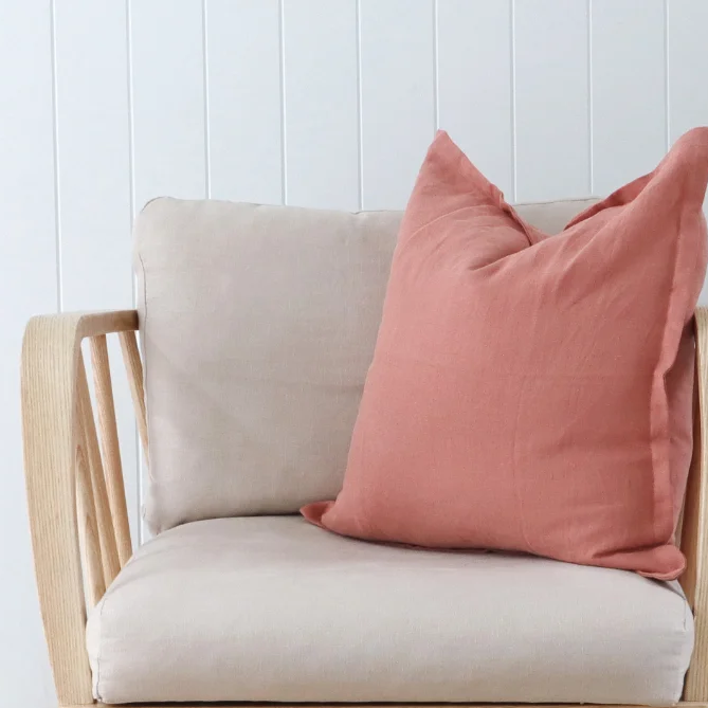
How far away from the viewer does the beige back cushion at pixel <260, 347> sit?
7.5 feet

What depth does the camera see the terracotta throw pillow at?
6.6 feet

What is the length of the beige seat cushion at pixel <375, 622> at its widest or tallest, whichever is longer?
1.8 feet

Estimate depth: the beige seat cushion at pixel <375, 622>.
6.2 feet

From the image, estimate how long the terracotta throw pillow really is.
1.6 feet

